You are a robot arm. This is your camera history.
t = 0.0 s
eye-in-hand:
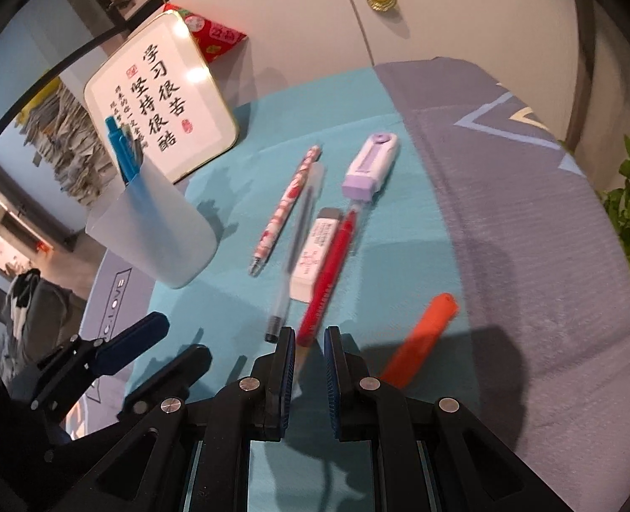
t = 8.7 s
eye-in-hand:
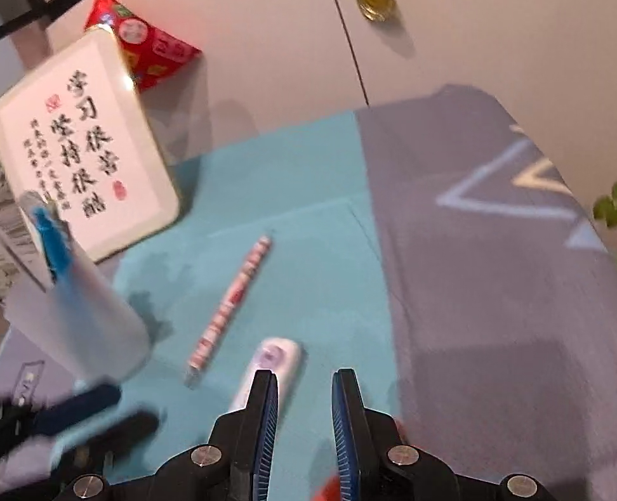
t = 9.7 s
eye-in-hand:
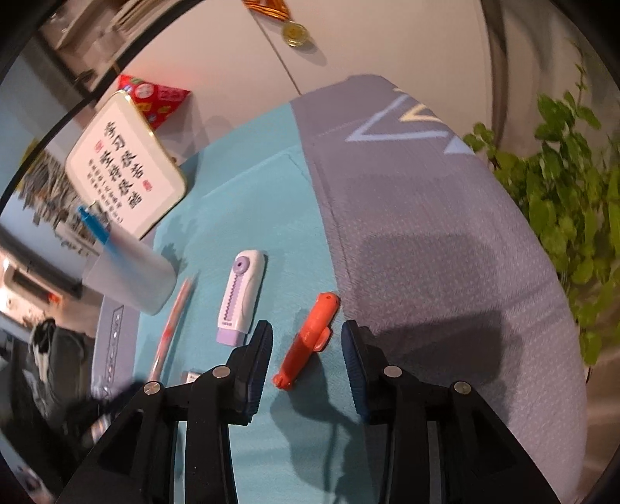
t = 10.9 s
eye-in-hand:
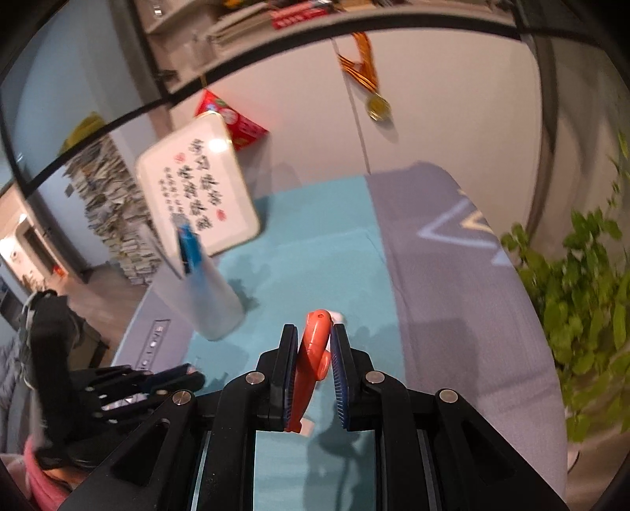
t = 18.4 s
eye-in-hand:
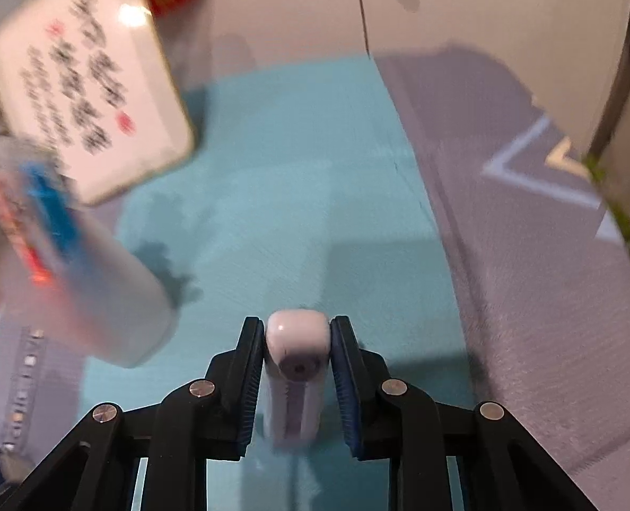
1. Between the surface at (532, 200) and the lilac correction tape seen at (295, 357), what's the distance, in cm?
19.3
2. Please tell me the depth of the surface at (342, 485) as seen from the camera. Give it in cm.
12.8
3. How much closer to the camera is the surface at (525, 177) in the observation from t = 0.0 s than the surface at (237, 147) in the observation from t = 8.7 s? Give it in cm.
33.6
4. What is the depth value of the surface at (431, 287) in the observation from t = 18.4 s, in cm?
17.5
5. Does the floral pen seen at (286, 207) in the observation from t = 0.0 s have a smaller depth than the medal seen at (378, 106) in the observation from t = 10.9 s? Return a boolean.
true
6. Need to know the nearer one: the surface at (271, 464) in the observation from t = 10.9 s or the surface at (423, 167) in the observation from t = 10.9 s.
surface at (271, 464) in the observation from t = 10.9 s
